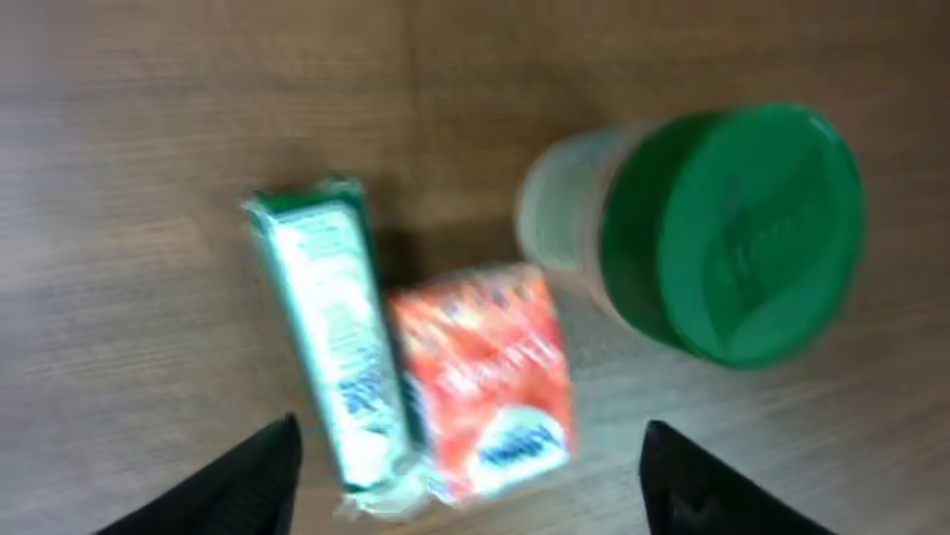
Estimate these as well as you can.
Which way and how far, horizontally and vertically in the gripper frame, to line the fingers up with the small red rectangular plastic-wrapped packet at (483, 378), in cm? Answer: right by 0.4 centimetres / down by 2.5 centimetres
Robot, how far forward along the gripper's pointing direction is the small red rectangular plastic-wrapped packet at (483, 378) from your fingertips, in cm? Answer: 5.3 centimetres
